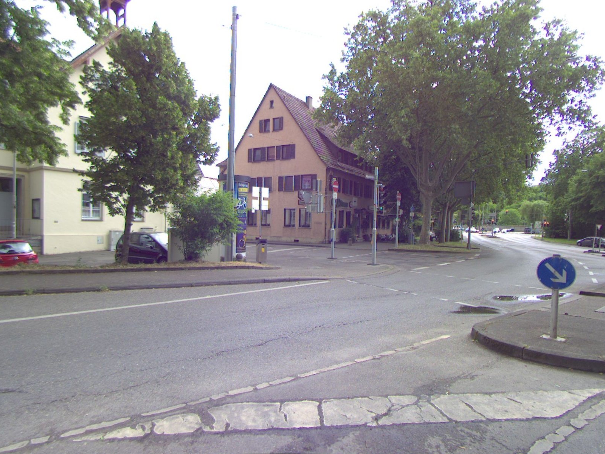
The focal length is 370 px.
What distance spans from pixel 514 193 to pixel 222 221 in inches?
2067

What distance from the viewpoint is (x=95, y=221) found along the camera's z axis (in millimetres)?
21894

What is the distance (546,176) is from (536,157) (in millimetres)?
50156

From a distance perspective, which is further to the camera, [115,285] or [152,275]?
[152,275]

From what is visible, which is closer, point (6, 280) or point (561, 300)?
point (6, 280)

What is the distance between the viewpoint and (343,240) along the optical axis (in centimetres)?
3411

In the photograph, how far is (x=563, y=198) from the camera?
64317mm

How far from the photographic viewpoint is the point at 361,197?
39921mm

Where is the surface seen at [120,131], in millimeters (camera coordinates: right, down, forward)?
(-4881, -2444, 9767)

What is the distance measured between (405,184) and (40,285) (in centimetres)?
3358

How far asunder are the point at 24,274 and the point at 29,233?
13.5m

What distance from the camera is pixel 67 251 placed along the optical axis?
20373 millimetres

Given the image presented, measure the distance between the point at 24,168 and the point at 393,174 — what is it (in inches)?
1085

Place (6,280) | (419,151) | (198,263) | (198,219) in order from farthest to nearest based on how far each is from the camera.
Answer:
1. (419,151)
2. (198,219)
3. (198,263)
4. (6,280)

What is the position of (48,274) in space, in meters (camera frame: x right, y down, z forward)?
(-6.00, 1.08, 8.49)

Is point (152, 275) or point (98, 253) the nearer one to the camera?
point (152, 275)

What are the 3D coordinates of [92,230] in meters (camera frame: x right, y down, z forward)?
(-12.61, 0.23, 21.74)

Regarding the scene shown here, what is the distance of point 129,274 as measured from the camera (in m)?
9.01

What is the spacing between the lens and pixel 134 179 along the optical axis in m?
11.4

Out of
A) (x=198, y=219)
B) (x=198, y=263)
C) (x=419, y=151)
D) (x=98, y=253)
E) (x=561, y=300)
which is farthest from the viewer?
(x=419, y=151)

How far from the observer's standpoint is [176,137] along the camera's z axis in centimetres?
1008

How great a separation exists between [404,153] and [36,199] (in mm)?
29082

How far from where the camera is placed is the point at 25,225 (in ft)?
69.3
